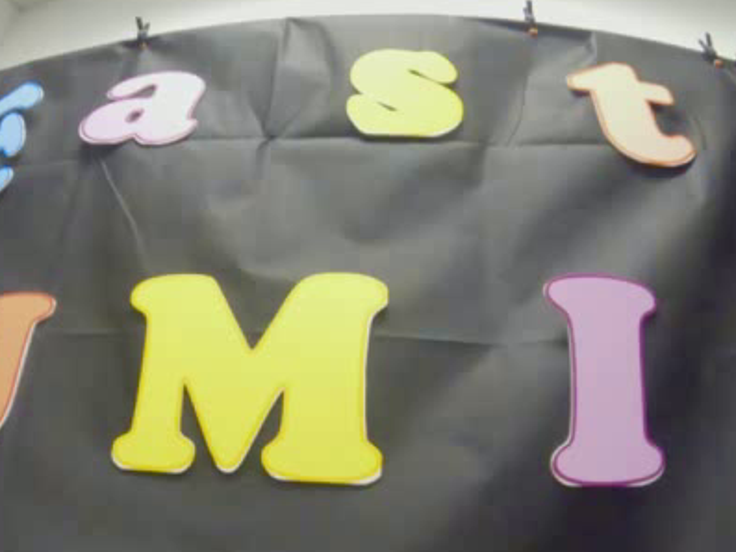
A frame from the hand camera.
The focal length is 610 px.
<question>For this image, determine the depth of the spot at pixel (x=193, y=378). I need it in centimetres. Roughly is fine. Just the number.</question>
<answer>69</answer>
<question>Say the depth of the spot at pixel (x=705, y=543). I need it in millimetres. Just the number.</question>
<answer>508</answer>
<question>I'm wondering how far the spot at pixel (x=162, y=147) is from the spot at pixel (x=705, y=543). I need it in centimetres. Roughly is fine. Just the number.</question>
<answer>99</answer>
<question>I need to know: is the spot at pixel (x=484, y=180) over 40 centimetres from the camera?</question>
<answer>yep</answer>
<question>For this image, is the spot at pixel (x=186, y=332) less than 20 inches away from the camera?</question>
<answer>nope</answer>
